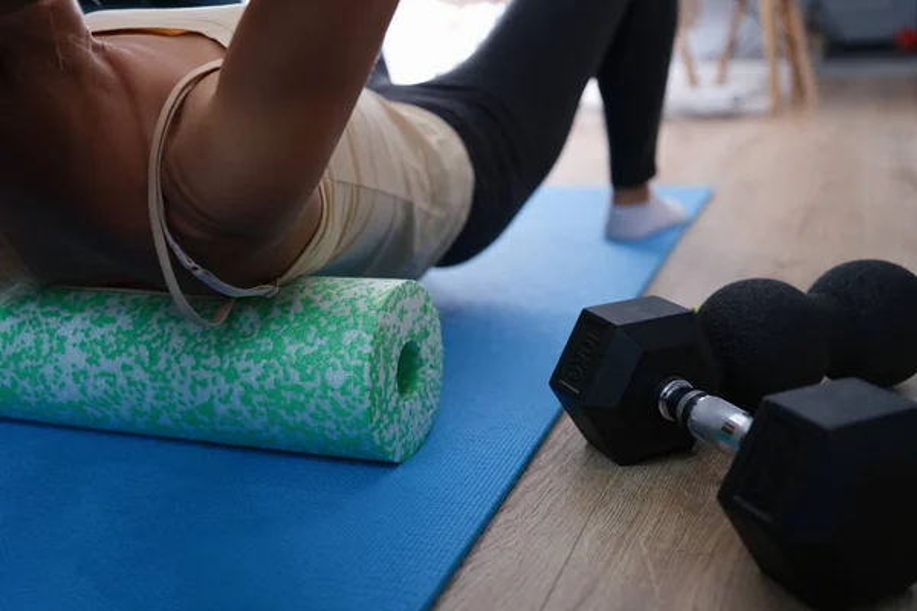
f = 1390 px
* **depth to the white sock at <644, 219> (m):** 3.10
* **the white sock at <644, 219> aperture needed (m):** 0.07
